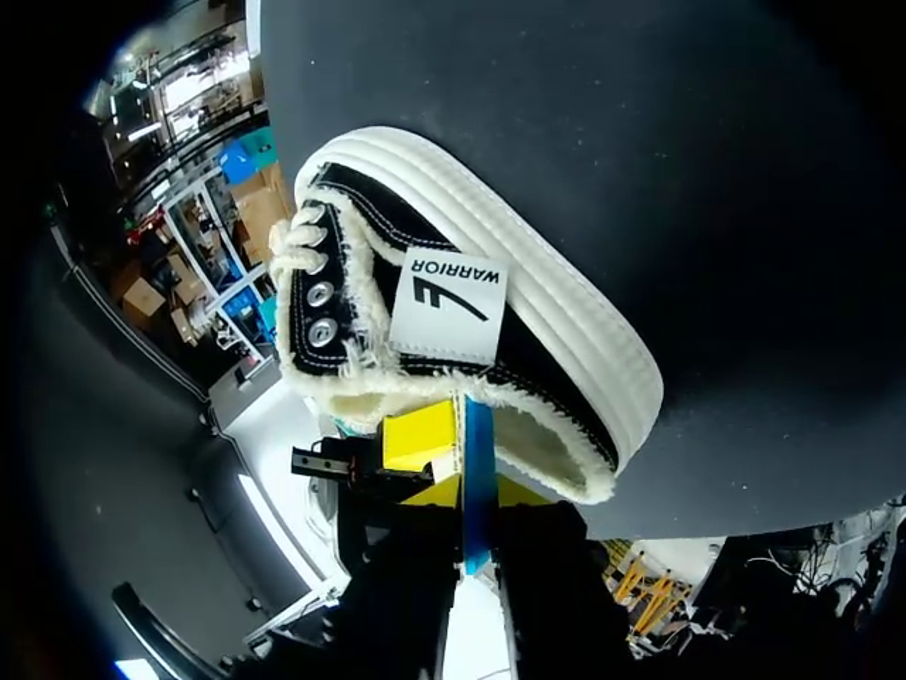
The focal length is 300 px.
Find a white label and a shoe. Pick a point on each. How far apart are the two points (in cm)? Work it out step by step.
White label: at (450, 293), depth ≈ 9.3 cm
Shoe: at (574, 386), depth ≈ 9.5 cm
Difference in the image plane ≈ 5.0 cm
Depth difference = 9.5 - 9.3 = 0.2 cm
Total distance = √(difference in the image plane² + depth difference²) = √(5.0² + 0.2²) = 5.0 cm
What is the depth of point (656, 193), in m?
0.065
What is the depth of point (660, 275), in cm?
8.2
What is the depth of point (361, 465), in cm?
18.6
